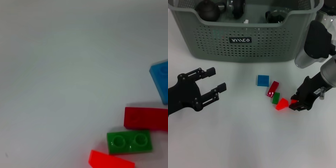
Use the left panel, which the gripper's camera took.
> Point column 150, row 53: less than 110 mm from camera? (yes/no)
no
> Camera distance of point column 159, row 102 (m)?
0.218 m, roughly.
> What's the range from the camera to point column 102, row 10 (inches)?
Somewhere near 9.9 in.
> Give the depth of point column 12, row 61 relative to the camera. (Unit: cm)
It's about 24.1 cm away.
